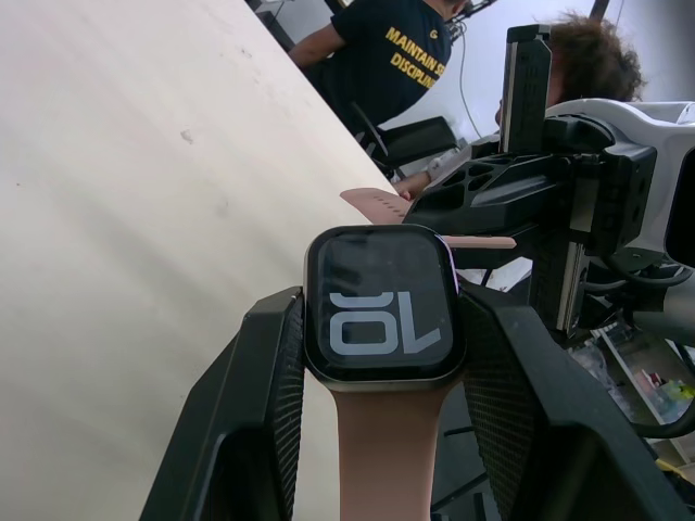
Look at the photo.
Input: depth of point [429, 29]
Round it.
Output: 46 inches
Input: Depth comparison between point [134, 236] and point [52, 432]: which is farther?
Output: point [134, 236]
Input: Which is the more faraway one, point [548, 356] or point [90, 76]?
Output: point [90, 76]
Input: Need the farther of point [64, 150] and point [87, 99] from the camera.
Output: point [87, 99]
Input: Determine the distance from point [548, 356] to point [52, 432]. Round it.
Output: 5 inches
